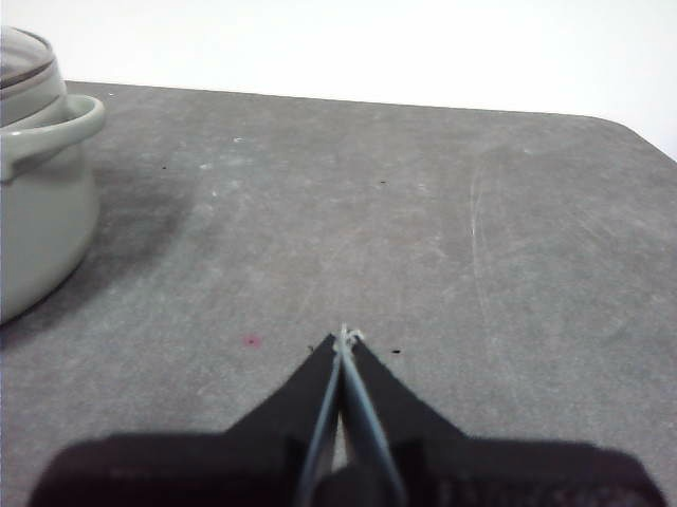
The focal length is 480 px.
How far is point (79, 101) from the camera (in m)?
0.279
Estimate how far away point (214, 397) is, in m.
0.257
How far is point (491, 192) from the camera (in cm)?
48.9
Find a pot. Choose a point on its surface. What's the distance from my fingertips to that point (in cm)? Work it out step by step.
Where the fingertips would meet: pixel (346, 343), depth ~ 13.4 cm
Pot: pixel (48, 190), depth ~ 26.8 cm
Ahead = object depth - fingertip depth = 26.8 - 13.4 = 13.4 cm
Right of the fingertips ~ -16.7 cm
Down from the fingertips ~ -6.0 cm
Straight-line distance = sqrt(ahead**2 + right**2 + down**2) = sqrt(13.4**2 + (-16.7)**2 + (-6.0)**2) = 22.2 cm
